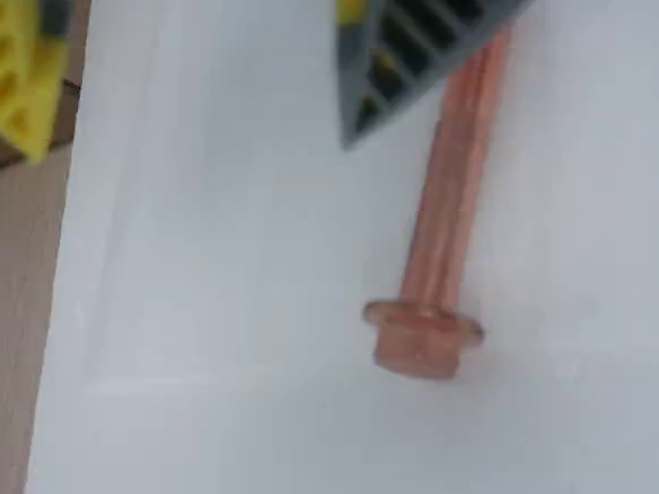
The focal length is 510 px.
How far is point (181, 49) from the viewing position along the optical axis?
18.9 cm

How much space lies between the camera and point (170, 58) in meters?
0.188

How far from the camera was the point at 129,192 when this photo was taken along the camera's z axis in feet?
0.585

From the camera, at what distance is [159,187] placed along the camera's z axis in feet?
0.605

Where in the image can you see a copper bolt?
(439, 247)

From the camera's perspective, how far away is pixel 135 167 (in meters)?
0.180

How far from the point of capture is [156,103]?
0.604 ft

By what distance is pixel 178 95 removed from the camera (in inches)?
7.44

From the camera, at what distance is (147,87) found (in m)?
0.182
